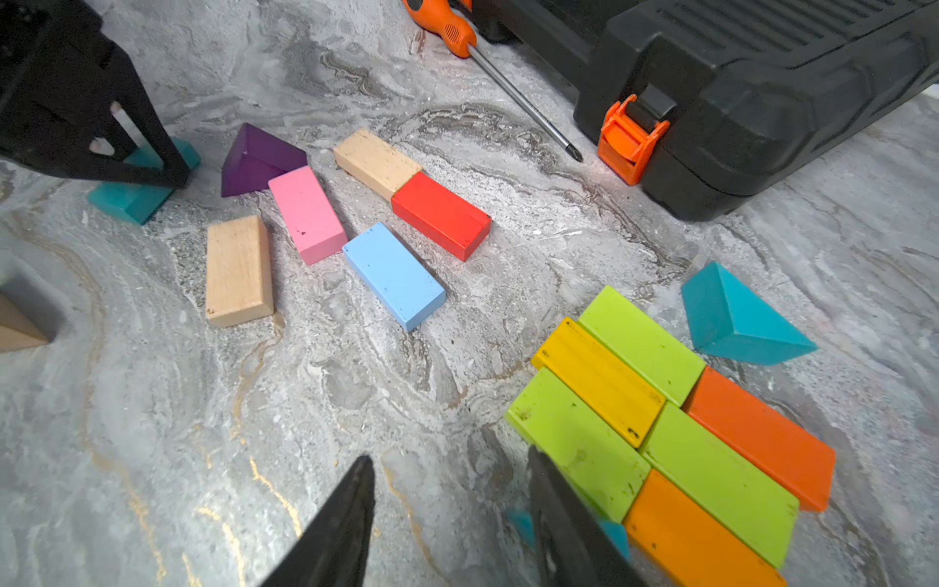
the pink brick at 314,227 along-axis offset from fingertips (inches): 5.0
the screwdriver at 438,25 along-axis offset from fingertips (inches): 12.2
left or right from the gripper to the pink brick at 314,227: left
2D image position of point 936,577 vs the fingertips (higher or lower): lower
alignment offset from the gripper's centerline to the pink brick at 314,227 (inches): left: 3.4 / up: 1.2
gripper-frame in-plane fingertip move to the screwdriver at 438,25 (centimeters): left: 1.8 / up: 15.4
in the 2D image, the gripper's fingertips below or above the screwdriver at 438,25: below
